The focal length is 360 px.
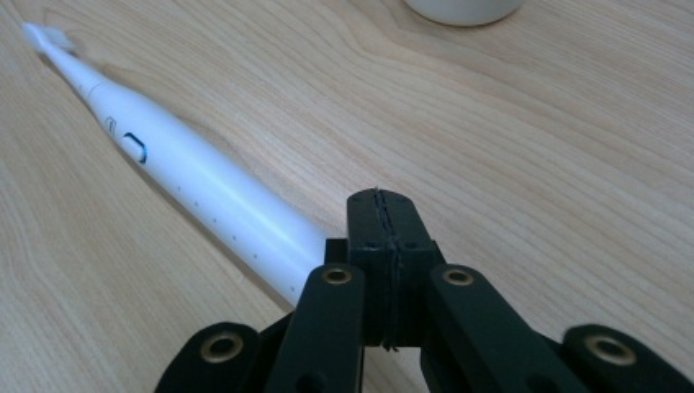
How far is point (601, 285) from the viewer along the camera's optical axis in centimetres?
12.2

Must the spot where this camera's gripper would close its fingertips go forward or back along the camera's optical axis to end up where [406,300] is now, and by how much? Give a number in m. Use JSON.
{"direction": "back", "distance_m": 0.036}

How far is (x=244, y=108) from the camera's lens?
0.549 ft

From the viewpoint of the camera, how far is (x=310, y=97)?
0.17 metres

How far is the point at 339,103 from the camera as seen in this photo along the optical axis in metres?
0.17

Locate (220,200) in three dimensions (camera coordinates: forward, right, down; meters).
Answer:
(0.130, -0.046, 0.002)

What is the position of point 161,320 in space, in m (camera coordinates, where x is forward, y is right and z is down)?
(0.125, -0.066, 0.044)

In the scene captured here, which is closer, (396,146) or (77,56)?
(396,146)

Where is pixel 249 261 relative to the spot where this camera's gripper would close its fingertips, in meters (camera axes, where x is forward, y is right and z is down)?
(0.013, -0.043, 0.016)

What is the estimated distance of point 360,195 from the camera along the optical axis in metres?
0.11

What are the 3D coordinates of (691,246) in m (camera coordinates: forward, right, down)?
(0.126, 0.123, 0.018)

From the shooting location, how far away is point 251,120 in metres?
0.16

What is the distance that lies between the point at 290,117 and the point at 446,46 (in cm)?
8.6

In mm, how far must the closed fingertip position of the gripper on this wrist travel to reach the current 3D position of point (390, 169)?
41

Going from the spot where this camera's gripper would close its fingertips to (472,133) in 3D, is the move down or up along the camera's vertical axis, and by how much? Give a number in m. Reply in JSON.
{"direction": "up", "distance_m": 0.034}

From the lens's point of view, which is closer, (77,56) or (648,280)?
(648,280)

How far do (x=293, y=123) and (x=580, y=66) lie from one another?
0.452 ft

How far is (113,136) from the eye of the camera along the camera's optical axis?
0.514 ft

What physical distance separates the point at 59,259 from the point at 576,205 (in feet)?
0.66

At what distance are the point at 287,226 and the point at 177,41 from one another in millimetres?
148

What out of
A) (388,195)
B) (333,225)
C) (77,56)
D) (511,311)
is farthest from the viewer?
(77,56)

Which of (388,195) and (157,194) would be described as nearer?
(388,195)

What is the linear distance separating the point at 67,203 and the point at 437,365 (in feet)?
0.53

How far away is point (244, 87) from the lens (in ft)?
0.57

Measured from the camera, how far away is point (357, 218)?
8.9 cm

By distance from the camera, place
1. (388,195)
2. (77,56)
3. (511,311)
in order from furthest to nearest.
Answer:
(77,56) → (388,195) → (511,311)

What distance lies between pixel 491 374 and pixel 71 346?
0.14 m
